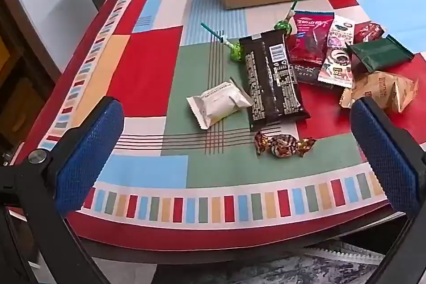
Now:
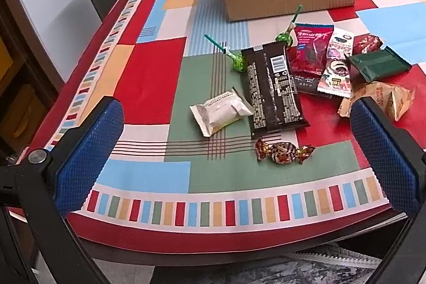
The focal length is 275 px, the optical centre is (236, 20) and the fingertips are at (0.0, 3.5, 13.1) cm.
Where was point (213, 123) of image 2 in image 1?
[210, 115]
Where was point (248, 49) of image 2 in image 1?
[246, 38]
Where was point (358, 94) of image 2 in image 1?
[359, 85]
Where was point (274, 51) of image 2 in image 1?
[273, 40]
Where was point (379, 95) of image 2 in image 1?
[382, 86]
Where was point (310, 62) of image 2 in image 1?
[310, 51]
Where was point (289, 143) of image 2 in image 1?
[289, 136]
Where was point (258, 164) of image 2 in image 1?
[258, 158]
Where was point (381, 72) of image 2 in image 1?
[383, 62]
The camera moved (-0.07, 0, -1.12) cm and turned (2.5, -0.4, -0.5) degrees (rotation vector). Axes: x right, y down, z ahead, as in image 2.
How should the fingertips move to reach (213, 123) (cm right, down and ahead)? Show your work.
In image 1: (210, 115)
Lens distortion: small
Corrected for the turn = (210, 115) rotated by (-2.5, 0.4, 0.5) degrees = (211, 128)
Disparity in y = 128 - 123 = 5 px, too small to triangulate
Depth ≈ 28.6 cm
Right of the camera ≈ -2.5 cm
Down from the camera ≈ 11.2 cm
Offset = (right, down, depth) - fingertips = (-2.5, 11.2, 28.6) - (0.0, 3.5, 13.1) = (-2.5, 7.7, 15.5) cm
Between the fingers? no
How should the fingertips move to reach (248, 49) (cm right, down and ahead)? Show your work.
In image 1: (246, 38)
Lens distortion: small
Corrected for the turn = (246, 38) rotated by (-2.5, 0.4, 0.5) degrees = (248, 50)
Disparity in y = 50 - 49 = 1 px, too small to triangulate
Depth ≈ 36.1 cm
Right of the camera = (x - centre x) * depth / focal length = (248 - 236) * 36.1 / 275 = 1.6 cm
Down from the camera = (y - centre y) * depth / focal length = (49 - 20) * 36.1 / 275 = 3.8 cm
Offset = (right, down, depth) - fingertips = (1.6, 3.8, 36.1) - (0.0, 3.5, 13.1) = (1.6, 0.3, 23.0) cm
Between the fingers? no
